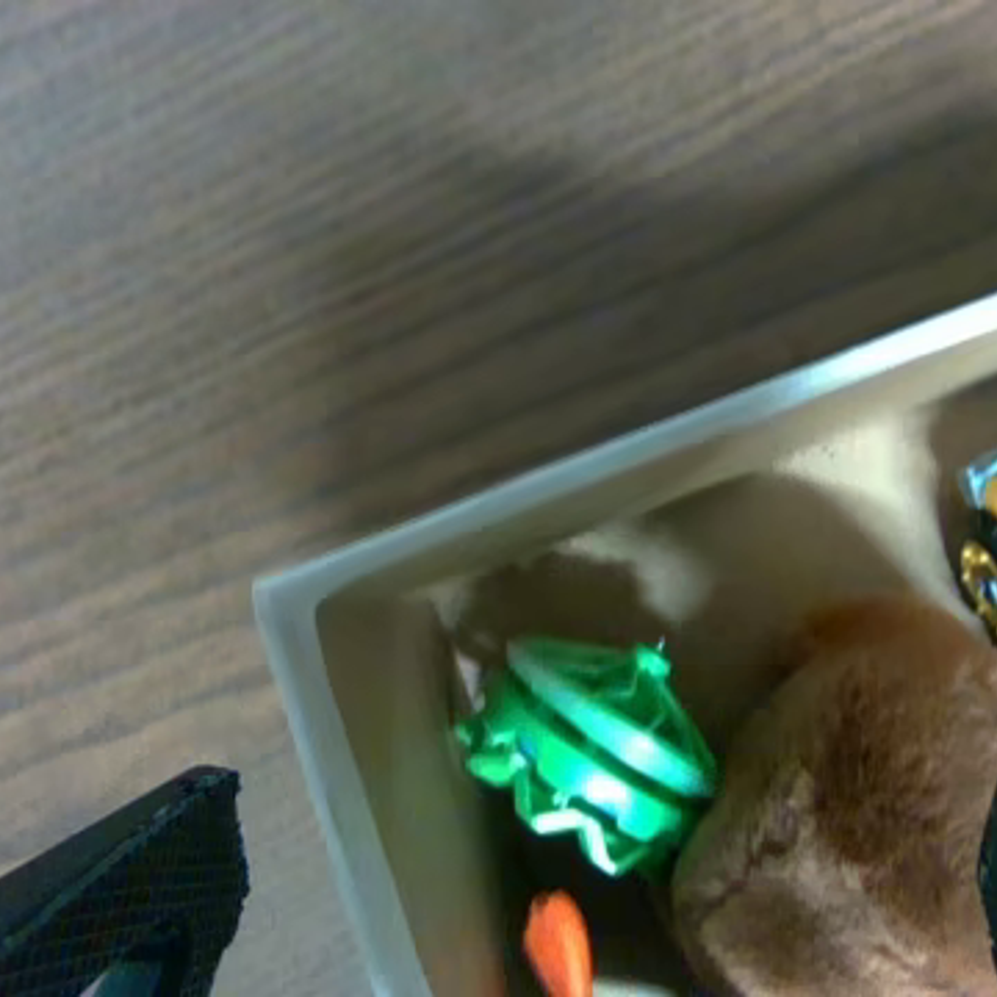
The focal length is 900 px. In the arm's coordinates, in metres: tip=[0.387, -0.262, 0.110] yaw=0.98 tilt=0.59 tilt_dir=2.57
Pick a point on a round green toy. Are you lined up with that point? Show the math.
Round green toy: at (582, 738)
Going straight down, the gripper lands at: (597, 741)
Offset right in the image ≈ -0.003 m
Offset up in the image ≈ 0.001 m
Image right, in the arm's axes = (cos(yaw), sin(yaw)) = (cos(0.98), sin(0.98)) = (0.557, 0.830)
Image up, in the arm's axes = (-sin(yaw), cos(yaw)) = (-0.830, 0.557)
Move = offset right × image right + offset up × image up = -0.003 × (0.557, 0.830) + 0.001 × (-0.830, 0.557) = (-0.003, -0.002) m
Target = tip + move = (0.387, -0.262) + (-0.003, -0.002) = (0.384, -0.264) m
Length of the move = √((-0.003)² + (-0.002)²) = 0.004 m
Lined up (within 0.02 m)? 0.004 < 0.02, so yes
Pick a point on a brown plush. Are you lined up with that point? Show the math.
Brown plush: at (823, 876)
Going straight down, the gripper lands at: (597, 741)
Offset right in the image ≈ 0.034 m
Offset up in the image ≈ -0.016 m
Image right, in the arm's axes = (cos(yaw), sin(yaw)) = (cos(0.98), sin(0.98)) = (0.557, 0.830)
Image up, in the arm's axes = (-sin(yaw), cos(yaw)) = (-0.830, 0.557)
Move = offset right × image right + offset up × image up = 0.034 × (0.557, 0.830) + (-0.016) × (-0.830, 0.557) = (0.032, 0.019) m
Target = tip + move = (0.387, -0.262) + (0.032, 0.019) = (0.419, -0.243) m
Length of the move = √(0.032² + 0.019²) = 0.037 m
Lined up (within 0.02 m)? 0.037 ≥ 0.02, so no
